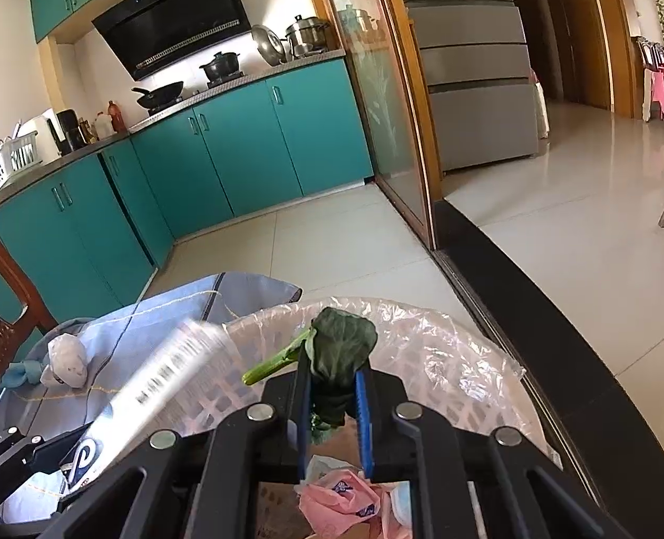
The leaf at (340, 348) lies at roughly 0.106 m from the camera.
Weighing the spot at pixel (123, 38) against the spot at pixel (66, 235) for camera distance, the nearer is the spot at pixel (66, 235).
In camera coordinates, the spot at pixel (311, 92) has a depth of 1.510 m.
Compared with the spot at pixel (266, 432), the spot at pixel (64, 306) is farther from the lens by 0.770 m.
The camera is separated from the spot at pixel (481, 353) by 0.181 m.
The range from the camera to the spot at pixel (212, 142) is 1.578 m.
